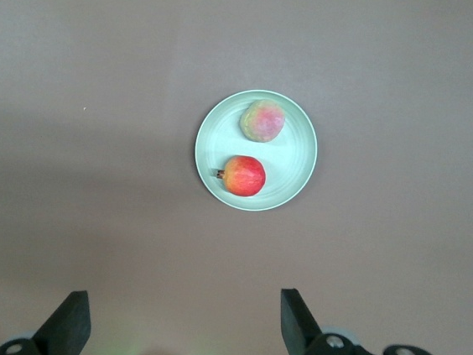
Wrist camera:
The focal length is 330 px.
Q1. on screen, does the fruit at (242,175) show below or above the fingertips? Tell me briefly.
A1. In the 2D image, the fruit at (242,175) is above the fingertips.

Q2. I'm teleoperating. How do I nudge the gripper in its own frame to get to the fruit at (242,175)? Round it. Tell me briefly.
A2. Move the gripper 8 centimeters right, 2 centimeters up and 41 centimeters forward.

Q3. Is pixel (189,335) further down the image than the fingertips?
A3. Yes.

